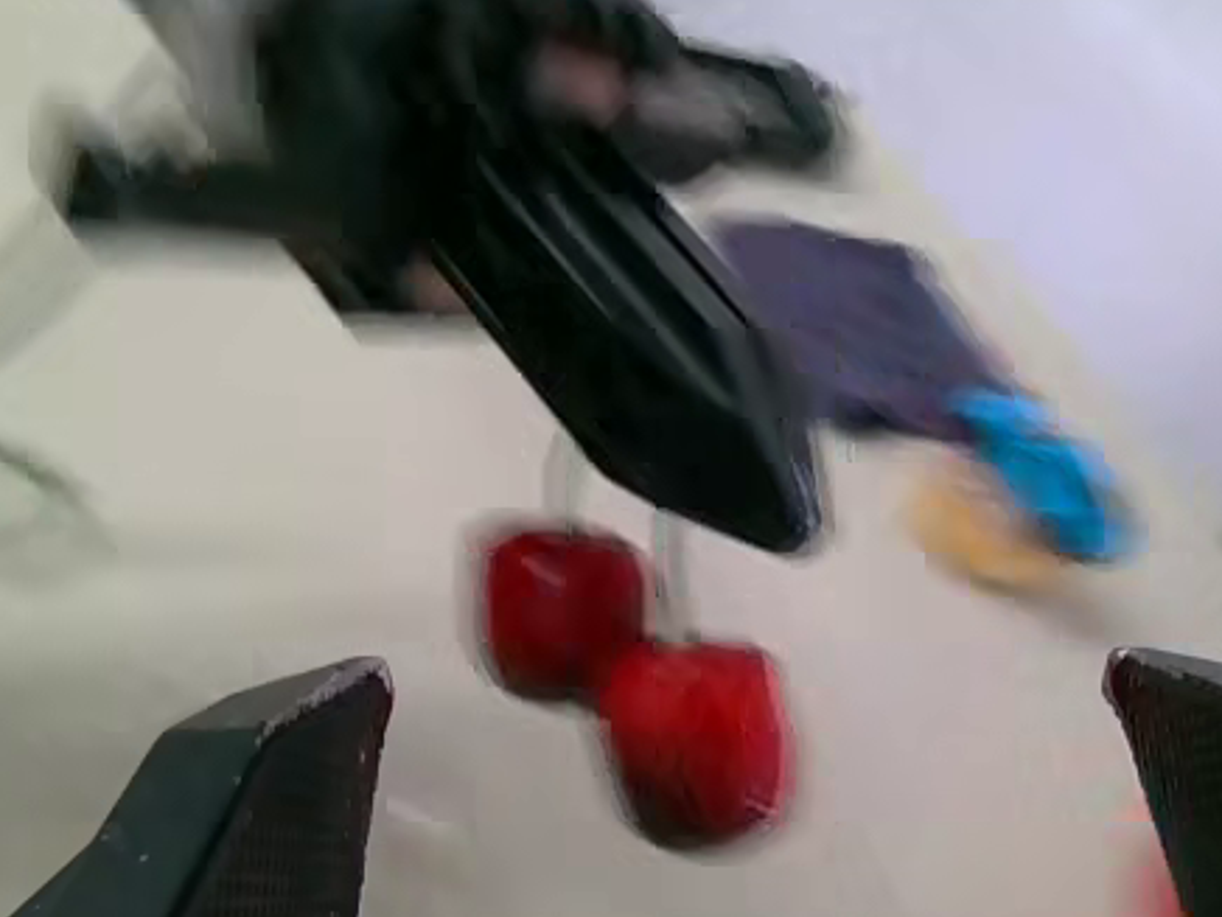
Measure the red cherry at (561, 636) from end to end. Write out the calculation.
True size ≈ 2.3 cm
Edge pixels: (561, 528), (561, 696)
Apparent size = 696 − 528 = 168 px
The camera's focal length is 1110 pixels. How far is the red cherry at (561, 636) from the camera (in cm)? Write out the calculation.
Depth = focal length × true size ÷ apparent size = 1110 × 2.3 ÷ 168 = 15.2 cm
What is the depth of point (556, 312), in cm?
15.3
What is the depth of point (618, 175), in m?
0.155
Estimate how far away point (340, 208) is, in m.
0.159
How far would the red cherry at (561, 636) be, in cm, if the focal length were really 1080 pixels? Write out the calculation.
Depth = focal length × true size ÷ apparent size = 1080 × 2.3 ÷ 168 = 14.8 cm
